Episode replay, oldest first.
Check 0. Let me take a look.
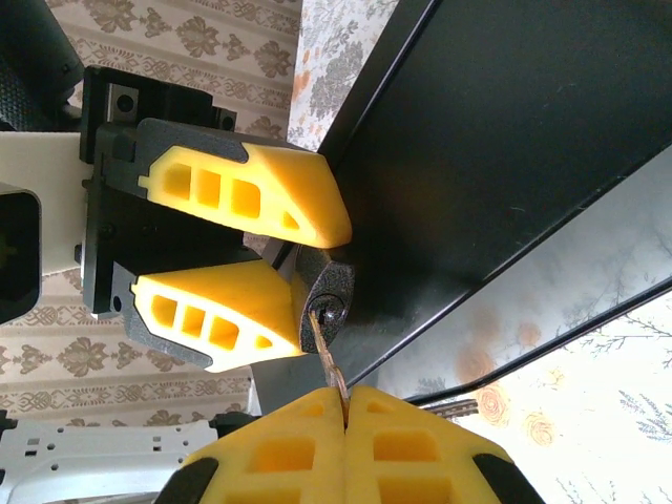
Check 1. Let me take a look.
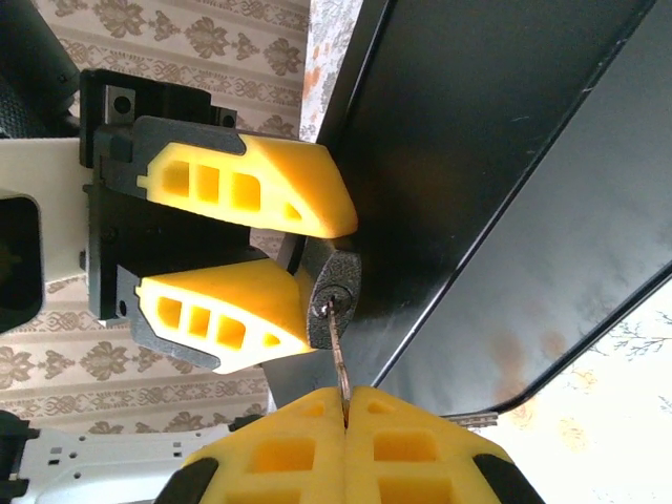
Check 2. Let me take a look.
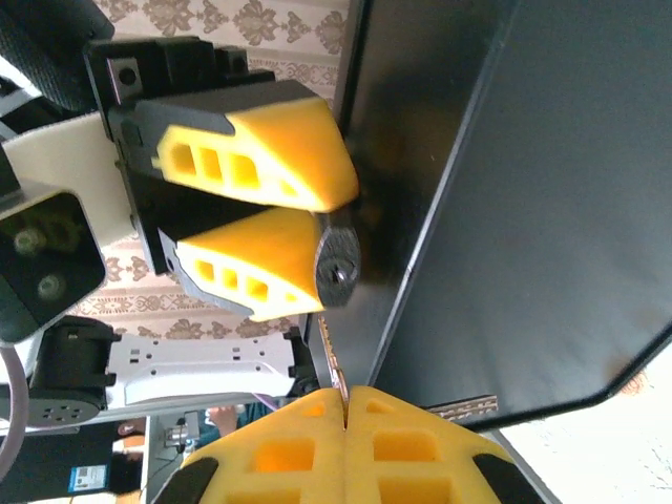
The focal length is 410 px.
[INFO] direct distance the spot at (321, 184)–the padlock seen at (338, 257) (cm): 2
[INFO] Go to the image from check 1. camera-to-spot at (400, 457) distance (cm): 7
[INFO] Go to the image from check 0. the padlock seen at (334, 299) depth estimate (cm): 12
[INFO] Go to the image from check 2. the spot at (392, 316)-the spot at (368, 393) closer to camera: spot at (368, 393)
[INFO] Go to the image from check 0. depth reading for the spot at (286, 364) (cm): 20
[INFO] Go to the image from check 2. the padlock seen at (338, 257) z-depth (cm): 12
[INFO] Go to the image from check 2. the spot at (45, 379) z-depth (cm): 37
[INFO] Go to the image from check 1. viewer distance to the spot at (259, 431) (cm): 7
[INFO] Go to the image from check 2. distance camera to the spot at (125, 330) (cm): 77
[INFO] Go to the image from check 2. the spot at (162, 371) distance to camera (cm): 42
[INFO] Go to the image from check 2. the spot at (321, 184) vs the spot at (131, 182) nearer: spot at (321, 184)
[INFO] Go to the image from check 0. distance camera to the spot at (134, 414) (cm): 73
